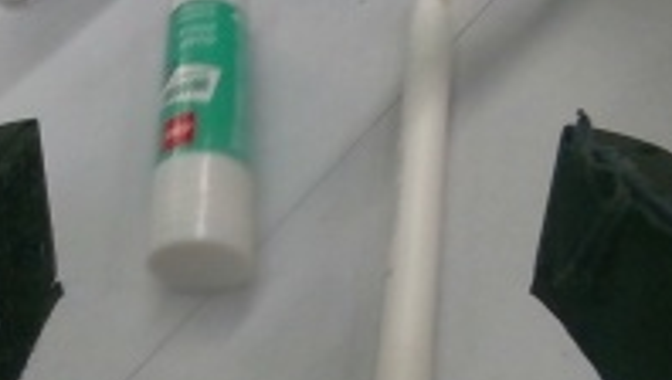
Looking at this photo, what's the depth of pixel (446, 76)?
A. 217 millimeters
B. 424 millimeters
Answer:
A
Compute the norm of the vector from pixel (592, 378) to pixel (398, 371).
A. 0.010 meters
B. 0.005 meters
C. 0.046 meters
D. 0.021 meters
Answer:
C
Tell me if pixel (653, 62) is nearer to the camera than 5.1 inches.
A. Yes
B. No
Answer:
B
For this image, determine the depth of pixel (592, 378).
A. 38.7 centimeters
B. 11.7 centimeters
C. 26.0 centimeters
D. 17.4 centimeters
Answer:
D
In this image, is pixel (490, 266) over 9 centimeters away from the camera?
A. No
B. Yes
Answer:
B
